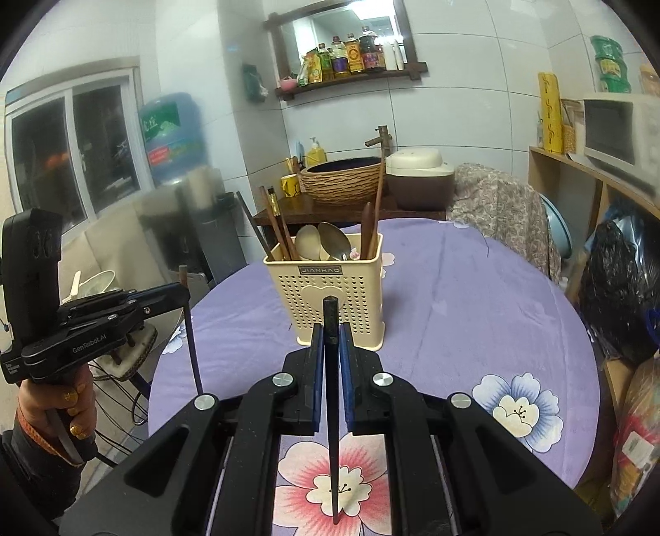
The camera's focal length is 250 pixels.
Question: What's the distance from my viewpoint to the point at <529, 231>? I need it in m. Format: JSON
Answer: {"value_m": 0.666}

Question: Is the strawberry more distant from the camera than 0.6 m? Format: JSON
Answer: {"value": null}

Question: Give the pixel coordinates of a cream perforated utensil holder. Format: JSON
Answer: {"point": [366, 302]}

Question: please estimate depth for the black chopstick at <332, 391>
I need it in m. Format: JSON
Answer: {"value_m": 0.114}

